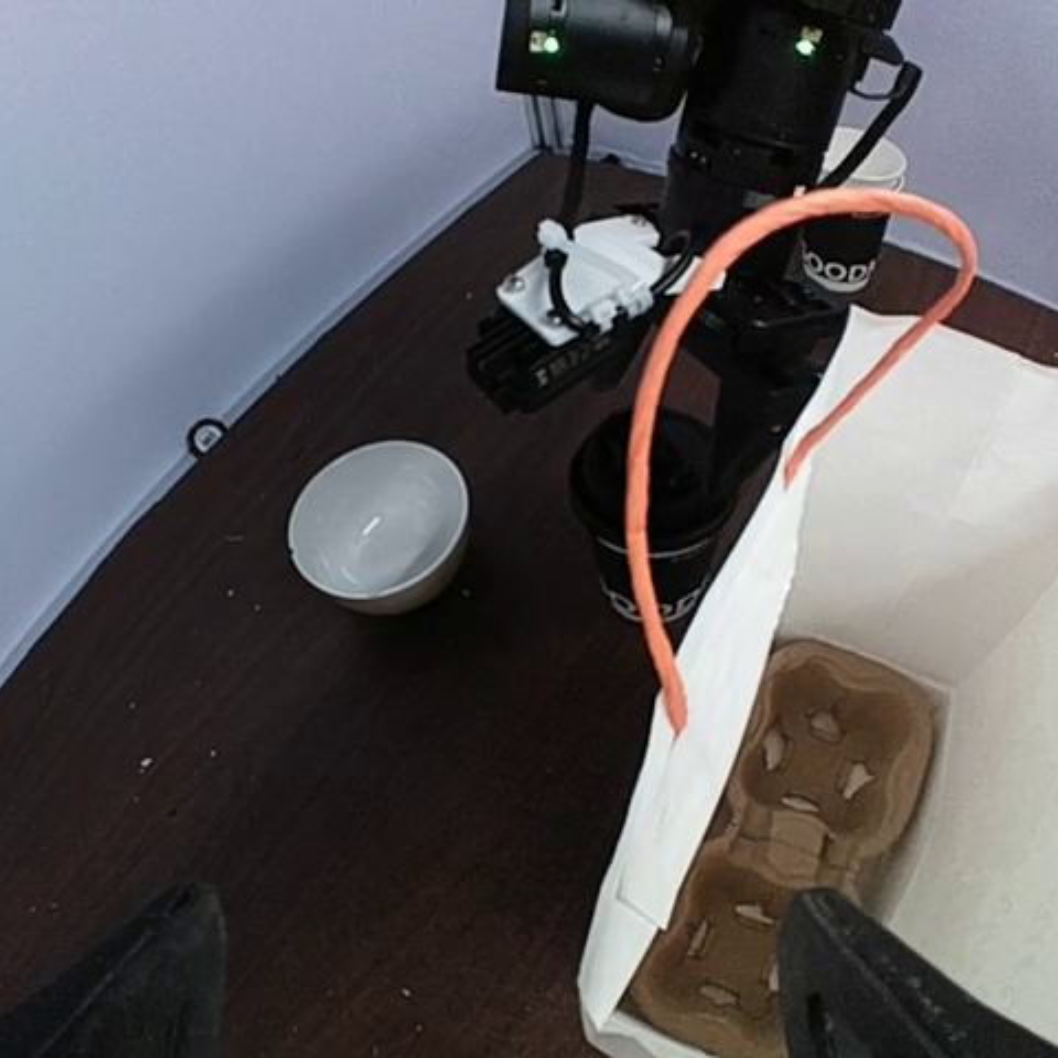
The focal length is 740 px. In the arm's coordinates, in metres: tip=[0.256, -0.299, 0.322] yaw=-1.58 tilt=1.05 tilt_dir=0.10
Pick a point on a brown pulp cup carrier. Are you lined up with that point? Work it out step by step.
Brown pulp cup carrier: at (836, 750)
Where the gripper would land if it went straight down: (608, 985)
Offset right in the picture ≈ 0.136 m
Offset up in the picture ≈ 0.117 m
Picture right, in the arm's axes = (cos(yaw), sin(yaw)) = (cos(-1.58), sin(-1.58)) = (-0.009, -1.000)
Picture up, in the arm's axes = (-sin(yaw), cos(yaw)) = (1.000, -0.009)
Move = offset right * picture right + offset up * picture up = 0.136 * (-0.009, -1.000) + 0.117 * (1.000, -0.009) = (0.116, -0.137) m
New position = tip + move = (0.256, -0.299) + (0.116, -0.137) = (0.372, -0.436) m
Length of the move = sqrt(0.116^2 + (-0.137)^2) = 0.180 m
Lined up (within 0.02 m)? 0.180 >= 0.02, so no
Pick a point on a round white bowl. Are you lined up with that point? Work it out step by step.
Round white bowl: at (380, 516)
Where the gripper would land if it went straight down: (608, 985)
Offset right in the picture ≈ -0.135 m
Offset up in the picture ≈ 0.295 m
Picture right, in the arm's axes = (cos(yaw), sin(yaw)) = (cos(-1.58), sin(-1.58)) = (-0.009, -1.000)
Picture up, in the arm's axes = (-sin(yaw), cos(yaw)) = (1.000, -0.009)
Move = offset right * picture right + offset up * picture up = -0.135 * (-0.009, -1.000) + 0.295 * (1.000, -0.009) = (0.296, 0.132) m
New position = tip + move = (0.256, -0.299) + (0.296, 0.132) = (0.552, -0.167) m
Length of the move = sqrt(0.296^2 + 0.132^2) = 0.324 m
Lined up (within 0.02 m)? 0.324 >= 0.02, so no
